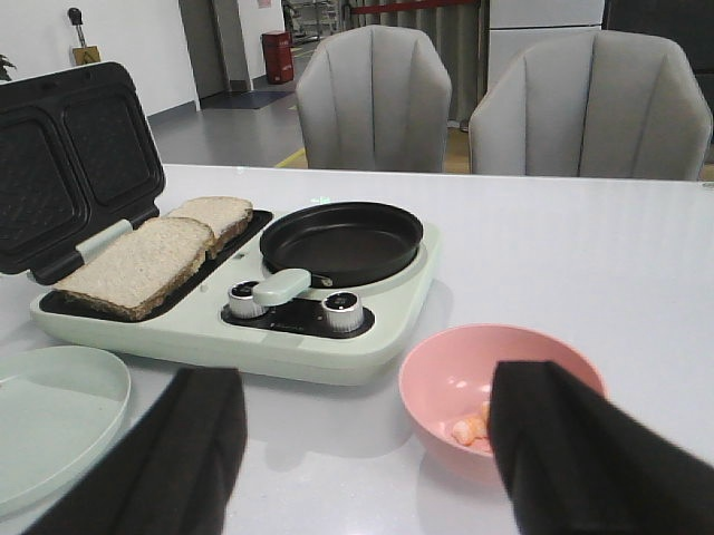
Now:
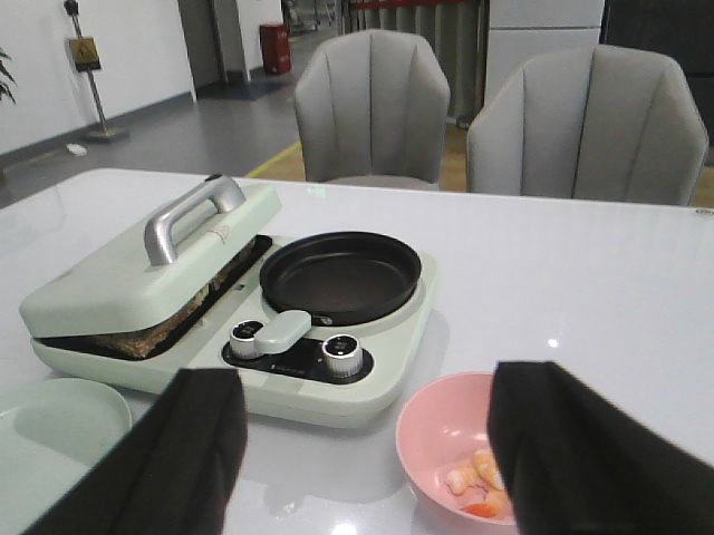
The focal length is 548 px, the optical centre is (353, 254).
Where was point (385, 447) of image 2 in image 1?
[389, 404]
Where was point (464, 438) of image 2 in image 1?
[471, 390]
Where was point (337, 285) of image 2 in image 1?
[338, 252]
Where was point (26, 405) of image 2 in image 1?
[23, 373]
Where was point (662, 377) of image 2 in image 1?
[672, 336]
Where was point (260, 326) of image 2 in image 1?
[259, 283]
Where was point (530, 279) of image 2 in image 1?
[535, 249]
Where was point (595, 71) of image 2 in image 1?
[596, 57]
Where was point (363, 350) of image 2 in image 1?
[363, 308]
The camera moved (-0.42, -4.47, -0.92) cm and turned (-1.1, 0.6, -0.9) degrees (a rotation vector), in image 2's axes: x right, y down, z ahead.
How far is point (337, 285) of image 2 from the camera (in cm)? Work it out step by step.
In image 1: (338, 252)
Lens distortion: small
Without the rotation = (338, 252) rotated by (1.1, -0.6, 0.9) degrees = (332, 241)
Shift in y = 241 - 285 = -44 px
Pixels from centre = 241 - 254 = -13 px
Depth = (focal length * move down - pixels from centre * move ahead) / shift = (548 * (-4.47) - (-13) * (-0.92)) / (-44) = (-2449.56 - 11.96) / (-44) = -2461.52 / (-44) = 55.9 cm
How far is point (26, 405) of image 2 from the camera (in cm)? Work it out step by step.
In image 1: (23, 373)
Lens distortion: small
Without the rotation = (23, 373) rotated by (1.1, -0.6, 0.9) degrees = (15, 358)
Shift in y = 358 - 405 = -47 px
Pixels from centre = 358 - 254 = 104 px
Depth = (focal length * move down - pixels from centre * move ahead) / shift = (548 * (-4.47) - 104 * (-0.92)) / (-47) = (-2449.56 - (-95.68)) / (-47) = -2353.88 / (-47) = 50.1 cm
